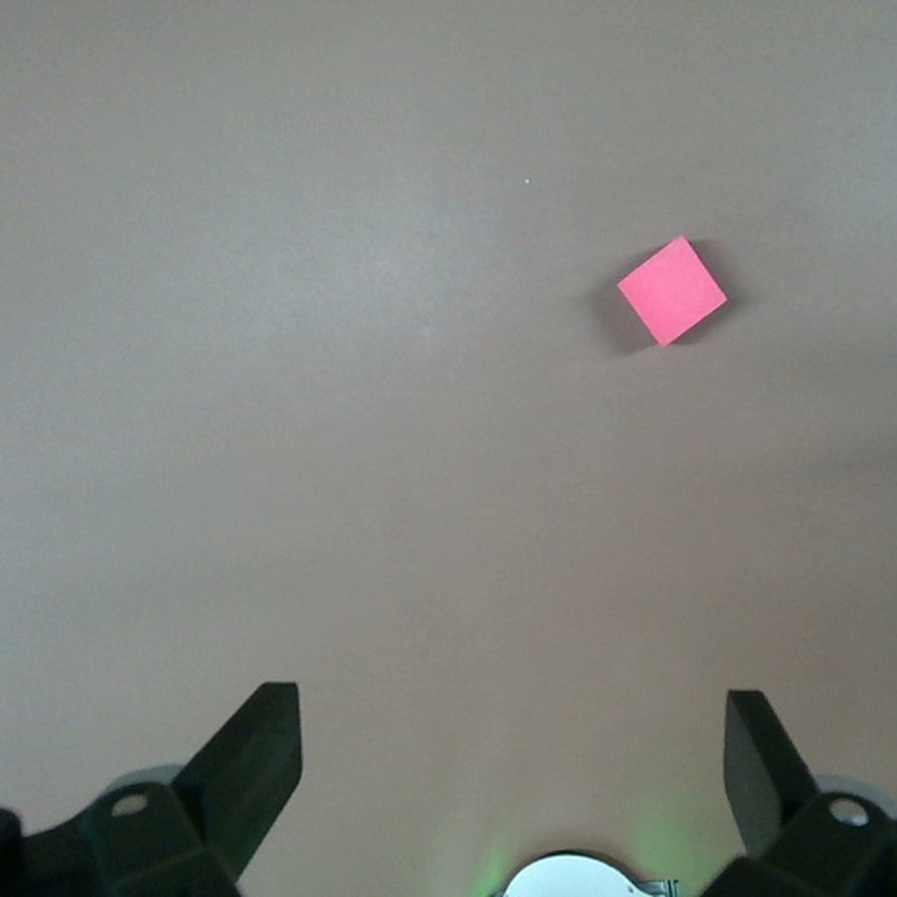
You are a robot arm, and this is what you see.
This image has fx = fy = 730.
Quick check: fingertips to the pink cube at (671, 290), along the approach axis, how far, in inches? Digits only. 15.5
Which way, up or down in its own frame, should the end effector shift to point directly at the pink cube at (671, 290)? up
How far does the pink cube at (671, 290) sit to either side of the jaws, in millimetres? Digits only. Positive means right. 94
